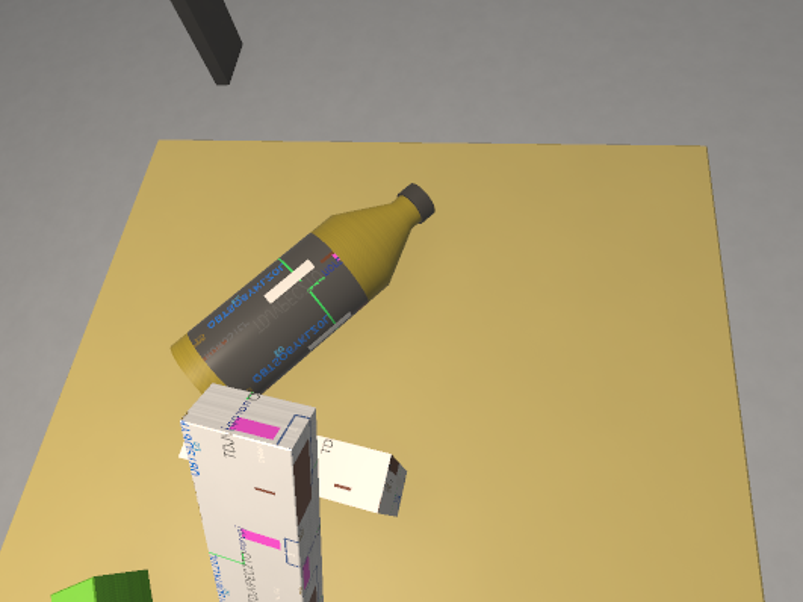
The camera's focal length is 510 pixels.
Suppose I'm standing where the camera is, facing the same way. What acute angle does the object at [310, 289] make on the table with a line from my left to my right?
42 deg.

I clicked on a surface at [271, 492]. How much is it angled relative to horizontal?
53 deg.

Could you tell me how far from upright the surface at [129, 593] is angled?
0 deg.

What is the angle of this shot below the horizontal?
66 deg.

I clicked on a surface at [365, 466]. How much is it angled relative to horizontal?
0 deg.

